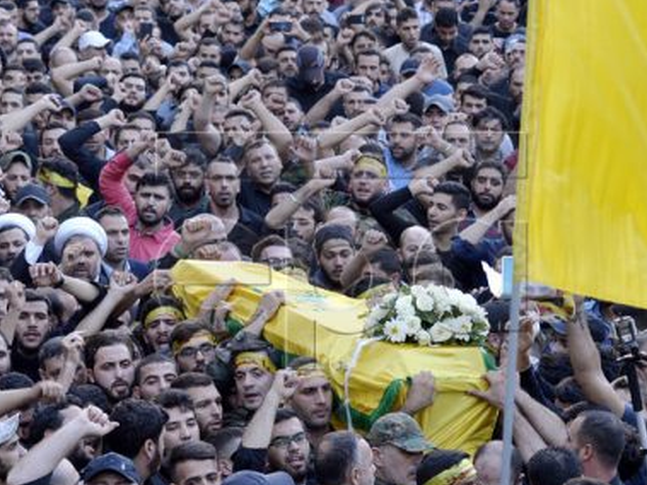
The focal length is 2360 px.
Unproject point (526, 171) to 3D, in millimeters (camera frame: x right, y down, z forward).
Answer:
(671, -234, 7805)

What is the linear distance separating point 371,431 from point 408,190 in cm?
413

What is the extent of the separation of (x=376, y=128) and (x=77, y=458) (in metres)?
6.33

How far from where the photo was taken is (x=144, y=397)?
11.6m

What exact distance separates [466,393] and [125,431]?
1.83 meters

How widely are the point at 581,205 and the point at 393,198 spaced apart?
284 inches

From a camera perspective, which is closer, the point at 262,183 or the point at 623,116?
the point at 623,116

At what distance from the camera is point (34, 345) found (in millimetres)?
12815

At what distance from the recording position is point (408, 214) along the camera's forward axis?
15.0 m

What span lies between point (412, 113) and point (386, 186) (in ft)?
8.22

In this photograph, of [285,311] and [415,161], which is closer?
[285,311]

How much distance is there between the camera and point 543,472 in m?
9.72

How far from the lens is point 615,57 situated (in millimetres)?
7919

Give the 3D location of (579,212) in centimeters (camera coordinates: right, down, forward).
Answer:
(85, -10, 788)

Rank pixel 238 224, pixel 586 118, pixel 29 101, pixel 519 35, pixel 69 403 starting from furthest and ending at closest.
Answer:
pixel 519 35, pixel 29 101, pixel 238 224, pixel 69 403, pixel 586 118

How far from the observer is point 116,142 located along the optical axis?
16.7 m

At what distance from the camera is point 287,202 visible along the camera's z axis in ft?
48.8

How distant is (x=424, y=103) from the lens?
18628 mm

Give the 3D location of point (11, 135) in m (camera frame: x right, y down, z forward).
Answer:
(-2.22, -0.76, 16.86)

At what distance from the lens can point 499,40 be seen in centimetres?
2235

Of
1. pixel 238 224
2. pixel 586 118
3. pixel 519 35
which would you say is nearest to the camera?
pixel 586 118

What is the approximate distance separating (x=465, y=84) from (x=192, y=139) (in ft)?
12.7

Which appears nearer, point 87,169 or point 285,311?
point 285,311
